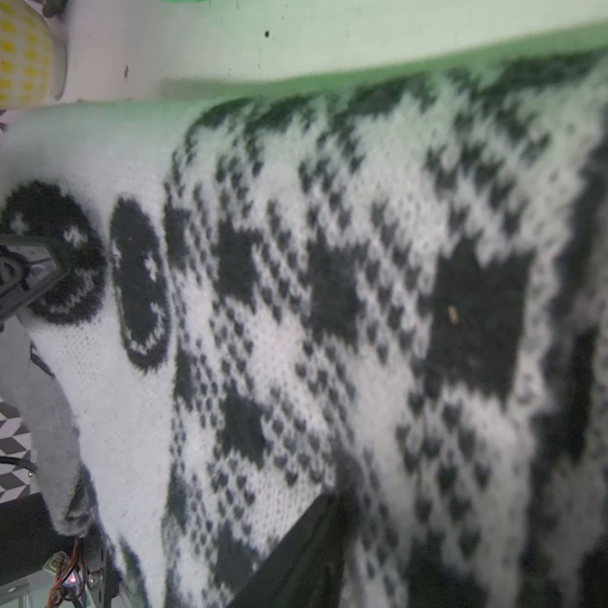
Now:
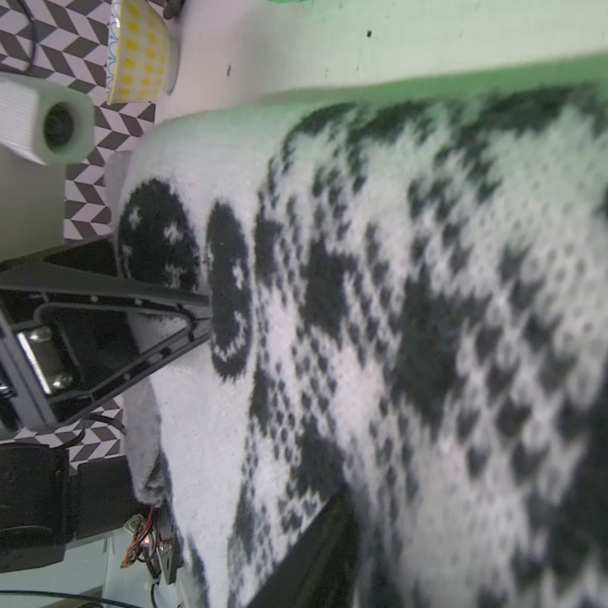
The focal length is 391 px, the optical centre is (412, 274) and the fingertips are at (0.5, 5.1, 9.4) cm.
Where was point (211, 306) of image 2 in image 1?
[122, 302]
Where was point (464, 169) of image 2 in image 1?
[339, 149]
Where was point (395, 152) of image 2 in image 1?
[286, 139]
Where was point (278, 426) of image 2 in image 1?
[203, 397]
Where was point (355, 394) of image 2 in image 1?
[273, 348]
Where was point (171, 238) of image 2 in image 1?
[74, 241]
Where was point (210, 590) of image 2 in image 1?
[147, 580]
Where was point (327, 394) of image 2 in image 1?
[244, 356]
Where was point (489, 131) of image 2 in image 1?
[354, 116]
